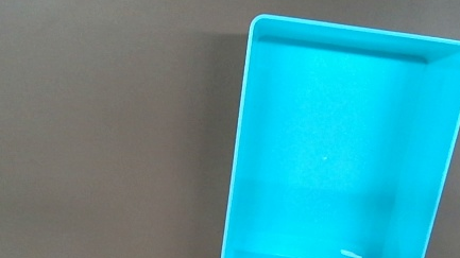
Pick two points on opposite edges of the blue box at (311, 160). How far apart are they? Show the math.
Physical size ≈ 26.1 cm
Endpoints: (235, 151), (445, 178)
Size in the image = √((445 - 235)² + (178 - 151)²) = 212 px
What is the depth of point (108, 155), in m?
0.568
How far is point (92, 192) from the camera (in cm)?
58.3
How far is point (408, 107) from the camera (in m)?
0.542
